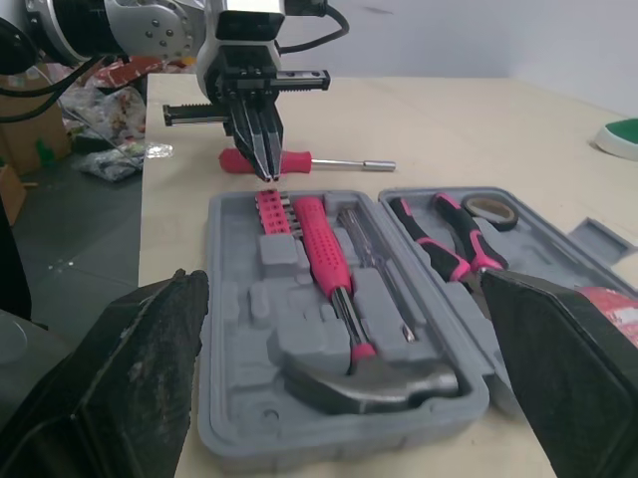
Is the gap between the camera and the spot at pixel (x=330, y=461) smaller than 0.06 meters? Answer yes or no.
Answer:
No.
Which is nearer to the camera, would you say: the spot at pixel (x=318, y=229) or the spot at pixel (x=577, y=338)?
Answer:
The spot at pixel (x=577, y=338).
How far away does the spot at pixel (x=235, y=186) sit from the point where this was shot? Measure in m.
Answer:
About 0.341 meters.
distance camera the spot at pixel (x=533, y=252)
Measure in m.
Answer:
About 0.272 meters.
depth from camera for the spot at pixel (x=578, y=250)
Measure in m.
Answer:
About 0.261 meters.
